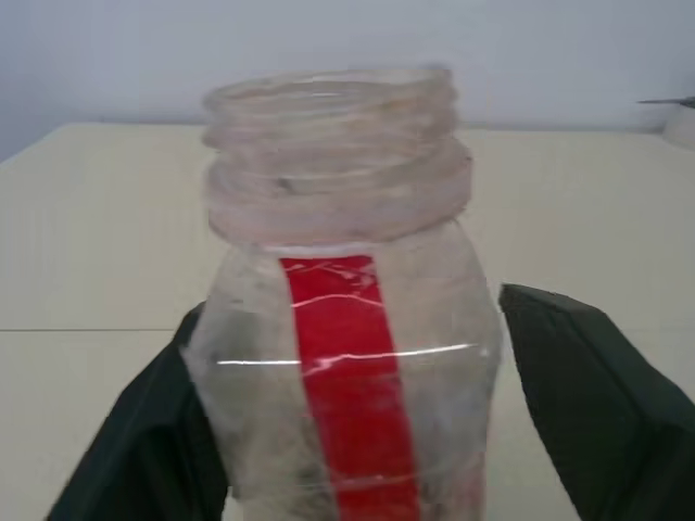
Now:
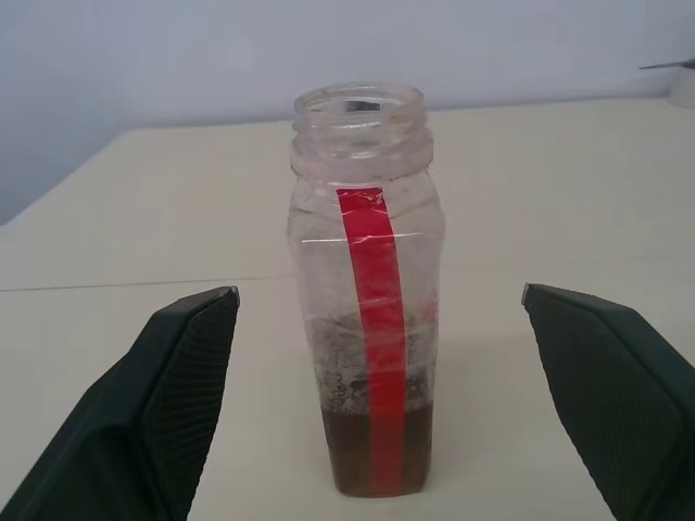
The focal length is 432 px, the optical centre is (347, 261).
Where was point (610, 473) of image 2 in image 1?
on the gripper
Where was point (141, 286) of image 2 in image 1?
[50, 334]
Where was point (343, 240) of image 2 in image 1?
moved
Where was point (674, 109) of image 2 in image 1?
[671, 147]
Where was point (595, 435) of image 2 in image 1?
on the gripper
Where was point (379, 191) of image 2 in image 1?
moved
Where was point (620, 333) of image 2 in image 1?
on the gripper
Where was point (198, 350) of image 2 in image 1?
on the gripper
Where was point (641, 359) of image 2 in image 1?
on the gripper
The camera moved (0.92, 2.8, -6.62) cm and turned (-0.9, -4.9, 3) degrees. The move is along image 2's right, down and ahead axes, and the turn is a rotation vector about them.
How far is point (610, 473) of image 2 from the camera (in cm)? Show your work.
Match in image 1: it moves with the camera, so can't triangulate
Estimated depth ≈ 7.1 cm
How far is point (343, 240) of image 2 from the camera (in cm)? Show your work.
Match in image 1: it moved, so can't triangulate
Estimated depth ≈ 12.2 cm
